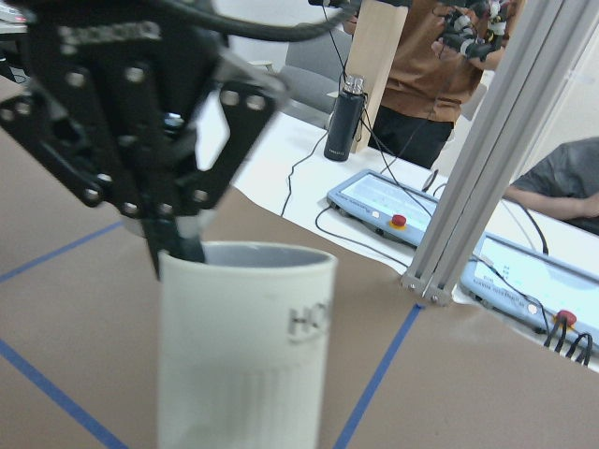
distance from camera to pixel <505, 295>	763 mm
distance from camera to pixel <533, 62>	425 mm
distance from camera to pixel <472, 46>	1252 mm
